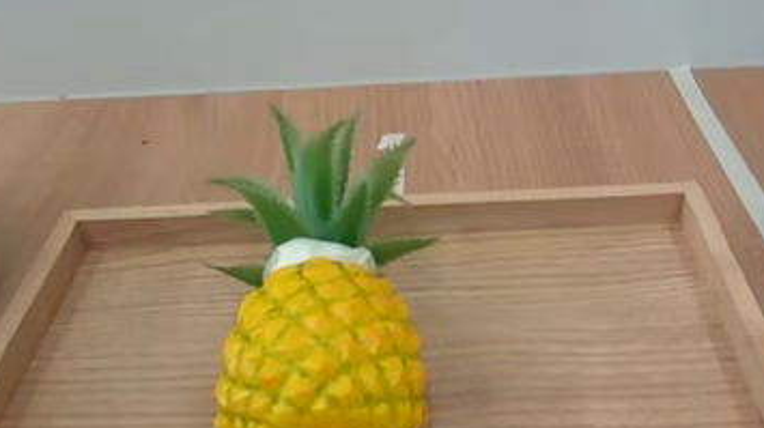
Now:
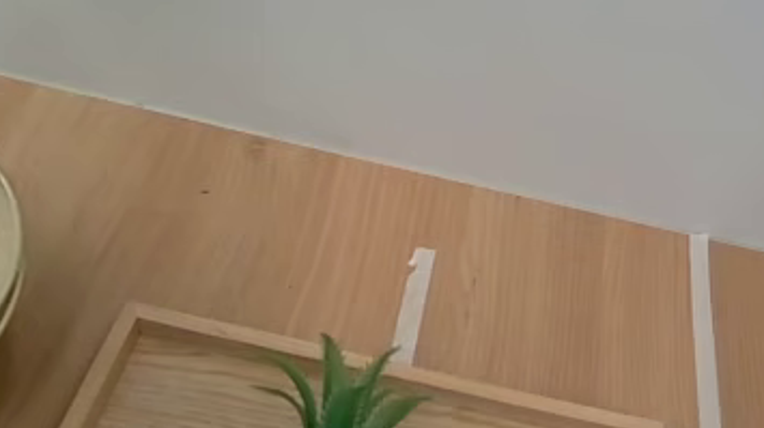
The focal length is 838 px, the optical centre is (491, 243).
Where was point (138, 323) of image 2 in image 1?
[80, 228]
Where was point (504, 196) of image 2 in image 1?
[465, 83]
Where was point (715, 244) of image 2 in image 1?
[698, 71]
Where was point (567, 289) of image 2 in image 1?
[555, 133]
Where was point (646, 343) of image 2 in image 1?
[657, 154]
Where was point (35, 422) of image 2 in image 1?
out of view
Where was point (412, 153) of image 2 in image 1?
[356, 64]
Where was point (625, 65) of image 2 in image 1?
out of view
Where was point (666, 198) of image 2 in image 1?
[630, 33]
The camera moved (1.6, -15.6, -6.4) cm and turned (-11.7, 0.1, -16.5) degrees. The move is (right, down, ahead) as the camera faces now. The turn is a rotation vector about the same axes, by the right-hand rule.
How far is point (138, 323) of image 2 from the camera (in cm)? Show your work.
Same point in image 1: (80, 228)
Lens distortion: small
Without the rotation = (80, 228) rotated by (11.7, -0.1, 16.5) degrees = (109, -67)
Disparity in y = -67 - 323 = -390 px
Pixels from centre = -67 - 243 = -310 px
Depth = (focal length * move down - pixels from centre * move ahead) / disparity = (838 * (-15.6) - (-310) * (-6.4)) / (-390) = (-13072.8 - 1984) / (-390) = -15056.8 / (-390) = 38.6 cm
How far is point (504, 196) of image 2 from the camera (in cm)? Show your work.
Same point in image 1: (465, 83)
Lens distortion: small
Without the rotation = (465, 83) rotated by (11.7, -0.1, 16.5) degrees = (537, -103)
Disparity in y = -103 - 196 = -299 px
Pixels from centre = -103 - 243 = -346 px
Depth = (focal length * move down - pixels from centre * move ahead) / disparity = (838 * (-15.6) - (-346) * (-6.4)) / (-299) = (-13072.8 - 2214.4) / (-299) = -15287.2 / (-299) = 51.1 cm
